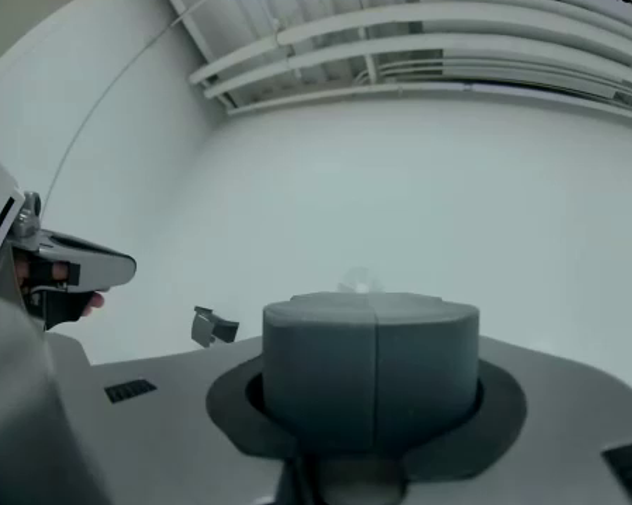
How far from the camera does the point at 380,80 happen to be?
3.515 ft

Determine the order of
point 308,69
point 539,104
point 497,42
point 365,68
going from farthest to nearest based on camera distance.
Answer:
point 308,69 > point 365,68 > point 539,104 > point 497,42

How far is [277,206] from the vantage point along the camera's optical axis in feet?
3.410

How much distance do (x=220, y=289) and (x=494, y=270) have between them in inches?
43.06

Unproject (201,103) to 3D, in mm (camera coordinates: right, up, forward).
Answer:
(-1110, 1283, 1613)

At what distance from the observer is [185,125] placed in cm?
155.1

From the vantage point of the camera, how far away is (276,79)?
5.373 ft

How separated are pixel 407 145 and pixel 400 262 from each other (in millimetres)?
616

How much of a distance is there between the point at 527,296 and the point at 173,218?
1902 mm

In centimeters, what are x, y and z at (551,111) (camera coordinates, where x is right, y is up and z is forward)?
(134.2, 79.2, 58.6)

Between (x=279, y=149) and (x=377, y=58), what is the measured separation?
2.893 ft

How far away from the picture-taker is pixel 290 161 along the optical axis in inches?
45.64

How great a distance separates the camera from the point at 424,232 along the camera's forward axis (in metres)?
0.704

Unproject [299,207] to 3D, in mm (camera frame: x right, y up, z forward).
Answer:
(-82, 206, 982)

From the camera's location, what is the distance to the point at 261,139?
4.556 ft

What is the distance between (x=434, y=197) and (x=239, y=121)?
1.778 metres

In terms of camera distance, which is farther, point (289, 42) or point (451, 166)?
point (289, 42)

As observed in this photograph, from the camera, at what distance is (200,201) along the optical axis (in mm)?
1329

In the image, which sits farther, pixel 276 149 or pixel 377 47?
pixel 276 149

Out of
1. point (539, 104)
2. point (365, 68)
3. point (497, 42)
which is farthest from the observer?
point (365, 68)

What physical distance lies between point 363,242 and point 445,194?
15.30 inches

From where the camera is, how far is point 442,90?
3.118ft

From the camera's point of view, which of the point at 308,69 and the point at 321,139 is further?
the point at 308,69
